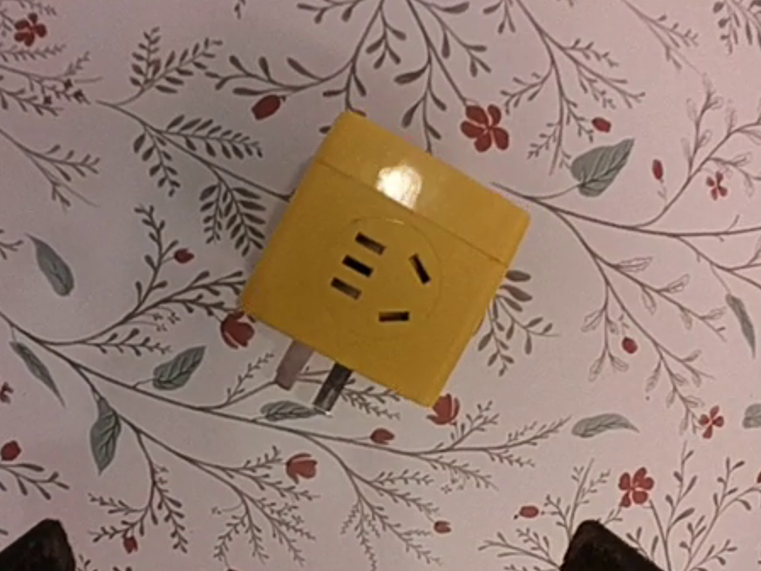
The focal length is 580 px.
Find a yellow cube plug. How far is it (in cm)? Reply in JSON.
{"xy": [388, 254], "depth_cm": 14.4}
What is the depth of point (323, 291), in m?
0.145
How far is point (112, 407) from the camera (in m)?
0.204
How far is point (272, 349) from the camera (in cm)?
20.5
